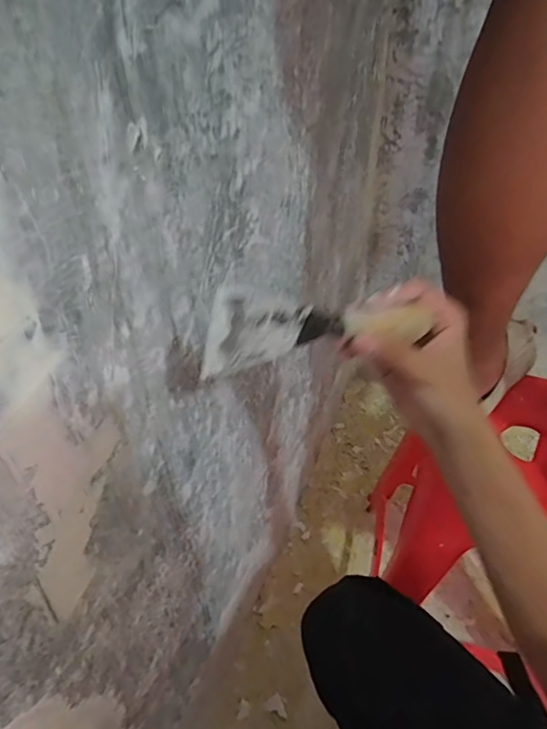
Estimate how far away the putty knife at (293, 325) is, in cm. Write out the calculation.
Edge pixels: (203, 353), (431, 314)
True size parallel to the image plane ~ 15.9 cm
Size in the image = sqrt((431 - 203)**2 + (353 - 314)**2) = 231 px
Focal length ~ 480 px
Depth = focal length * true size / size in the image = 480 * 15.9 / 231 = 33.0 cm
